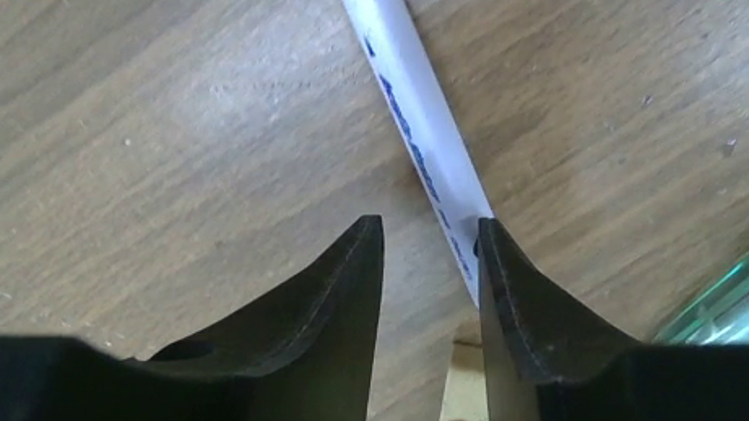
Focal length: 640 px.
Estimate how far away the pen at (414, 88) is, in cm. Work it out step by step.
True size ≈ 1.2 cm
Edges: (387, 99), (435, 80)
Apparent size = √((435 - 387)² + (99 - 80)²) = 52 px
Distance = focal length · true size / apparent size = 640 · 1.2 / 52 = 14.8 cm
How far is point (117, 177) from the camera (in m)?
0.170
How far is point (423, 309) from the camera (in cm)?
17.6
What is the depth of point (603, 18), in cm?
14.7
